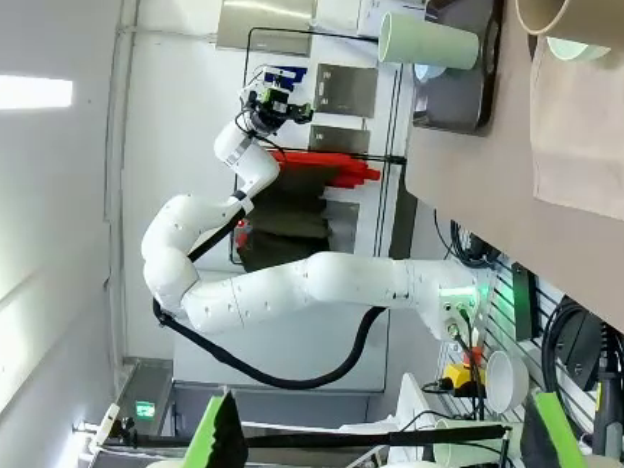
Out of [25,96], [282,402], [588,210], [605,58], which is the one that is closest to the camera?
[605,58]

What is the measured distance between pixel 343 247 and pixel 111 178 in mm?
2111

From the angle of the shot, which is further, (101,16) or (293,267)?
(101,16)

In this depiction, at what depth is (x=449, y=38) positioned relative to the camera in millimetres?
803

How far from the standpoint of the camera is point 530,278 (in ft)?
2.85

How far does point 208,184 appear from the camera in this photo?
4542 millimetres

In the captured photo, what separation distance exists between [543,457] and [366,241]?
178.95 inches

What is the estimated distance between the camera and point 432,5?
41.25 inches

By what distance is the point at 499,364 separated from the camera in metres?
0.89

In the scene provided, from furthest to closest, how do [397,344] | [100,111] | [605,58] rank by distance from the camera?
[397,344], [100,111], [605,58]

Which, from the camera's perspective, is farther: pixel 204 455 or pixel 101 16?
pixel 101 16

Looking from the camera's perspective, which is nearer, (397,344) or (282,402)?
(397,344)

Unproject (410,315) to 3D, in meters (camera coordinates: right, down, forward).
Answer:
(0.752, 0.624, 3.919)

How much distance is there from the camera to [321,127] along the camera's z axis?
14.511 feet

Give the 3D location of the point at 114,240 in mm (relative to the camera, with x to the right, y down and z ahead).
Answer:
(-1740, 44, 4400)

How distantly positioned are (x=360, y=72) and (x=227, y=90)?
1.14m

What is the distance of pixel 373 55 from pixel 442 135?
3560mm

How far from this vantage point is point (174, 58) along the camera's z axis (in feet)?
13.96

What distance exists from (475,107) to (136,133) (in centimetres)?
407.5

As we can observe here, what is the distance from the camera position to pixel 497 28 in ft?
2.42

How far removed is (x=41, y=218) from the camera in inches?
115.38

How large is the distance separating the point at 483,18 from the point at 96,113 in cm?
352.4

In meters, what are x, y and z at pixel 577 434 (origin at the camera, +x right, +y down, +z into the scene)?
(0.394, 0.301, 0.676)
